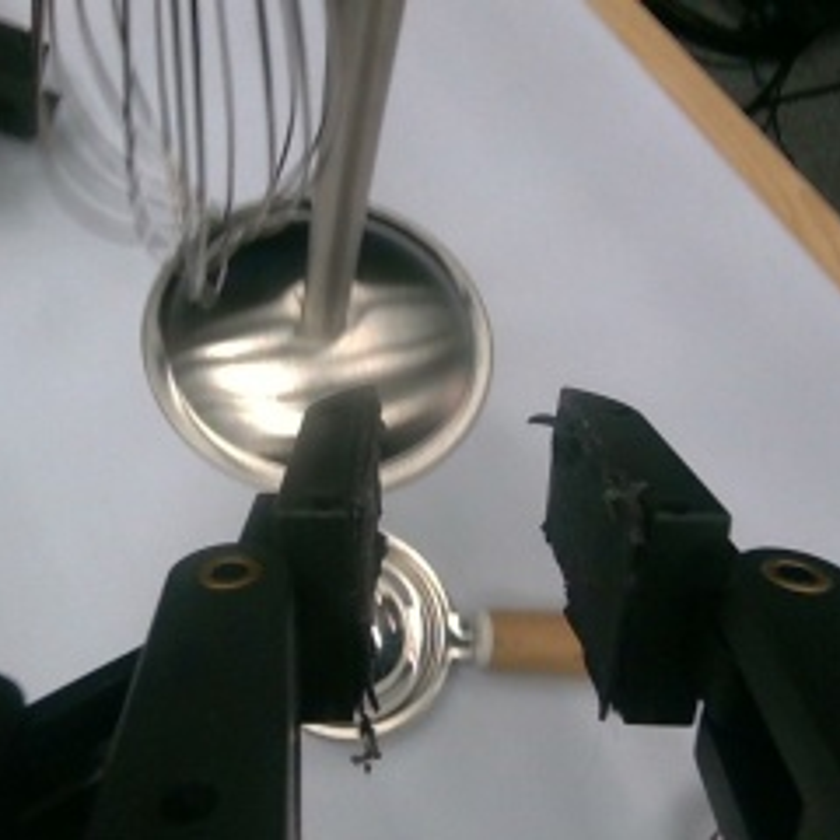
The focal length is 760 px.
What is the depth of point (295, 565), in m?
0.077
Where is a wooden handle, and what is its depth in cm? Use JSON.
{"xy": [533, 642], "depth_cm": 26.7}
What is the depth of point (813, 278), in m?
0.389
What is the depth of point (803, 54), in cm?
153.5
